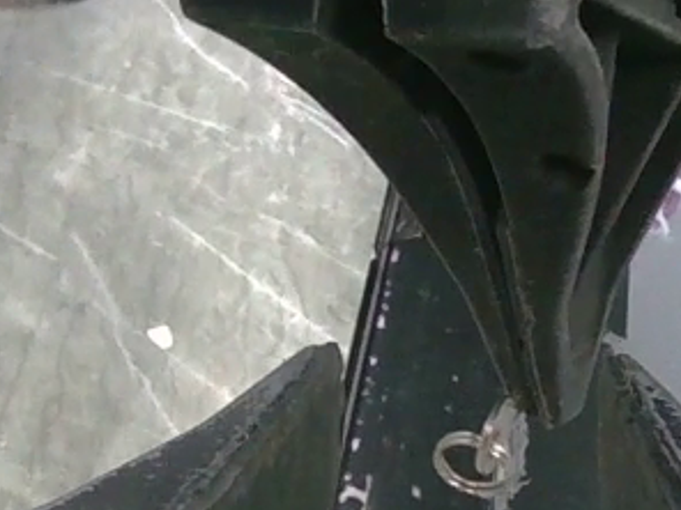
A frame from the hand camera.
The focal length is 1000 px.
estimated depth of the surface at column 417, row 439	40.1 centimeters.
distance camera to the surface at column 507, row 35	10.3 centimeters.
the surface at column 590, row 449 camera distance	42.1 centimeters.
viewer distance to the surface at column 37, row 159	42.6 centimeters.
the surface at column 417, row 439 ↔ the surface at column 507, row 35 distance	31.4 centimeters.
